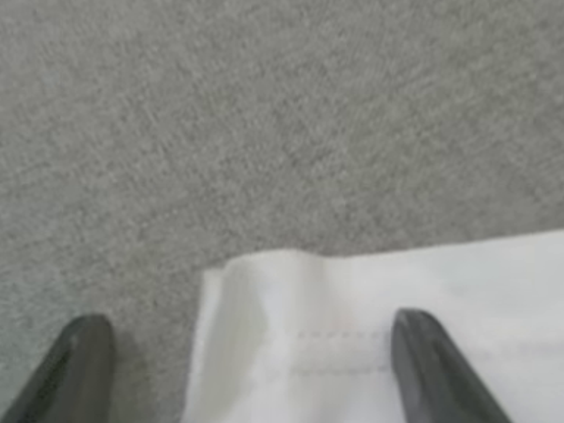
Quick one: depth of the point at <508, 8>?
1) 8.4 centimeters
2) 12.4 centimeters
2
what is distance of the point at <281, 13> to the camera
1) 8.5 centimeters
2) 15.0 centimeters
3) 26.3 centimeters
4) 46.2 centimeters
2
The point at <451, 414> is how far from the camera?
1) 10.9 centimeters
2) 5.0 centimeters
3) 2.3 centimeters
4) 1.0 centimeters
1
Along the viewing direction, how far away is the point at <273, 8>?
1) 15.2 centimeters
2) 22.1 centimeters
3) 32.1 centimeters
1
